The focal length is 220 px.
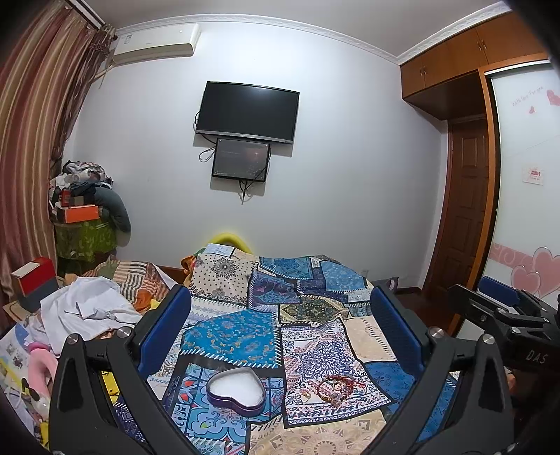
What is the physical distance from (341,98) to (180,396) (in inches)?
79.98

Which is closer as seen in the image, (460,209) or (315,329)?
(315,329)

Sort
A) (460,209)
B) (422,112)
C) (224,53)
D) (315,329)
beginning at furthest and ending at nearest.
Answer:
1. (422,112)
2. (460,209)
3. (224,53)
4. (315,329)

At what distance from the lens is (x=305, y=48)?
1420mm

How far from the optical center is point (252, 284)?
0.806 m

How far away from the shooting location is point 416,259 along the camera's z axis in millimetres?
2009

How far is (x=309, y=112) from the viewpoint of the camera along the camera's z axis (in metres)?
1.551

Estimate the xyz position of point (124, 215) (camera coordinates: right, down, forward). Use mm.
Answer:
(-1216, -77, 1359)

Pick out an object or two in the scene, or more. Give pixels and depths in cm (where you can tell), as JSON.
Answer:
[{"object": "orange box", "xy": [79, 214]}, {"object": "patchwork bedspread", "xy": [266, 322], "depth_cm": 55.9}, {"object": "white cloth", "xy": [84, 308]}, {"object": "purple heart-shaped box", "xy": [235, 389], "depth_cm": 28.4}, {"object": "TV", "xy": [247, 112], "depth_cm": 141.6}]

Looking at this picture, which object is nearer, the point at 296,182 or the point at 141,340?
the point at 141,340

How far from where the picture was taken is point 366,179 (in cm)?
173.2

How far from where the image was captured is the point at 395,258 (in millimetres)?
1946

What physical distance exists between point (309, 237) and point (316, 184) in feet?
1.407

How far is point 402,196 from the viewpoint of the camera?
1.821 metres

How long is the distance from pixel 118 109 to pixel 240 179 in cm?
134.9

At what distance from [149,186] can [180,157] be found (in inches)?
13.64

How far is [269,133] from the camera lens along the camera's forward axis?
1.472 metres

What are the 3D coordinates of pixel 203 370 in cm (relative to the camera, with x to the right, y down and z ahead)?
(-14.9, 28.0, 32.7)
